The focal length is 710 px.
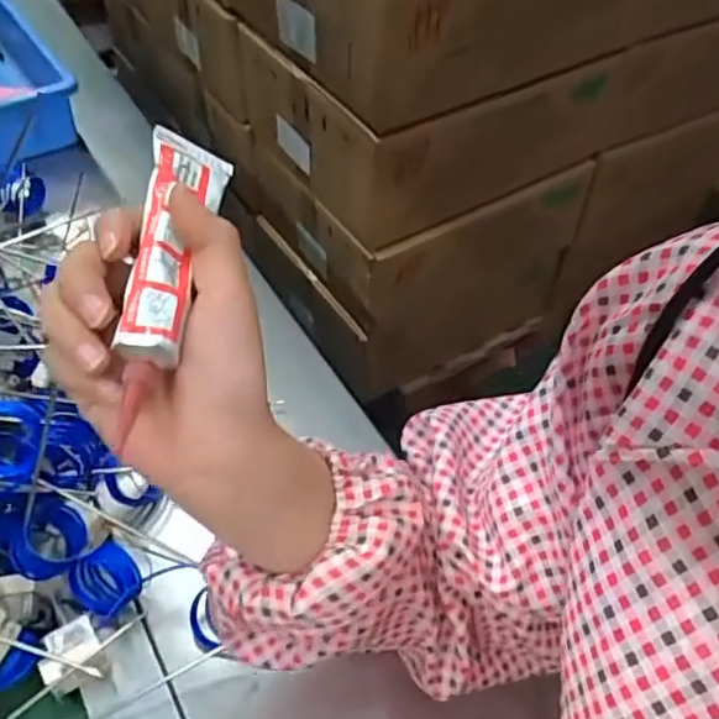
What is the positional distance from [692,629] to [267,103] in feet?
4.150

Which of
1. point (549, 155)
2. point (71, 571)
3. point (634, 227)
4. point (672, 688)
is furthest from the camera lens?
point (634, 227)

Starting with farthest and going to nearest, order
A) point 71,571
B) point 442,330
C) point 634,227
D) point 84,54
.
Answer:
point 634,227
point 442,330
point 84,54
point 71,571

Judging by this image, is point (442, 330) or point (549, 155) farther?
point (442, 330)

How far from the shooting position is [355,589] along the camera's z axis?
30.0cm

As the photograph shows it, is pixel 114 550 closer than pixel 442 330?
Yes

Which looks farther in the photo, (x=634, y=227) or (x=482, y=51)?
(x=634, y=227)

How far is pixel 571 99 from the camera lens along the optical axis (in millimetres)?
1087

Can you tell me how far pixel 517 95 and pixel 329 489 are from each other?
0.860m

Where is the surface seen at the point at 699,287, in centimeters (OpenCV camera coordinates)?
(11.8, -2.5, 24.4)

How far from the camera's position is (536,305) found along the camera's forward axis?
4.752 ft

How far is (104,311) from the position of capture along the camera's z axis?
25.6 cm

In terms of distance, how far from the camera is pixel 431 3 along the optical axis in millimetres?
829

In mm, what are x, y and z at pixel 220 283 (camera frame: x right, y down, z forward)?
(-54, -30, 274)

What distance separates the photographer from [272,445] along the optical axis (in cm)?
28.0

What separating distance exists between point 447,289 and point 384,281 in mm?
147

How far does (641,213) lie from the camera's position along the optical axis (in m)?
1.526

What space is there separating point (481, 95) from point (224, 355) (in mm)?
830

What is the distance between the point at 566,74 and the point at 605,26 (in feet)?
0.274

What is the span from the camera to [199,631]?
18.11 inches

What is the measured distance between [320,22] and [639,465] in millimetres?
850

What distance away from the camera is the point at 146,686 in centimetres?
43.8

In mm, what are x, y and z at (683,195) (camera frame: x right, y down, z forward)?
(727, -367, 1580)
